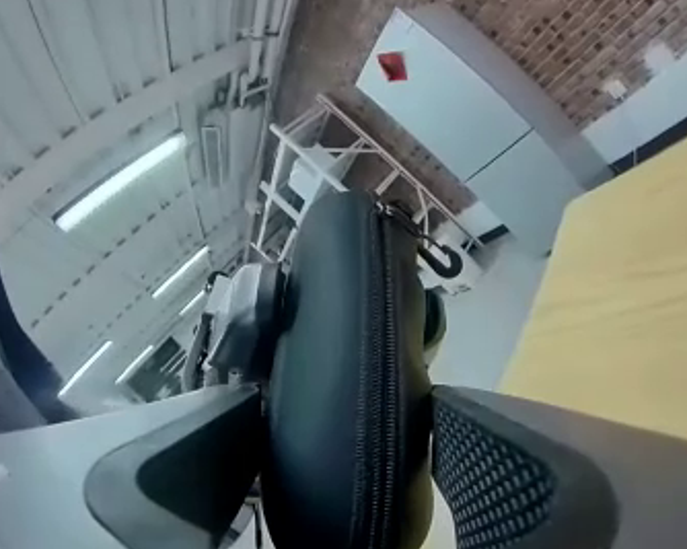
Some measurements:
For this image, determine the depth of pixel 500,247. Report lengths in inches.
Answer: 89.6 in.
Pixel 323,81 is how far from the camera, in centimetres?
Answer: 231.9 cm.
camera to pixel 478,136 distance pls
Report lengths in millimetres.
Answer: 1354 mm.
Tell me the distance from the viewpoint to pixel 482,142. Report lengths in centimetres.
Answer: 137.0 cm.
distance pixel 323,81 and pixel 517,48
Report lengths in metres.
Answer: 1.578 m.
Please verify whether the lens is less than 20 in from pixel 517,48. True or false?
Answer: False.
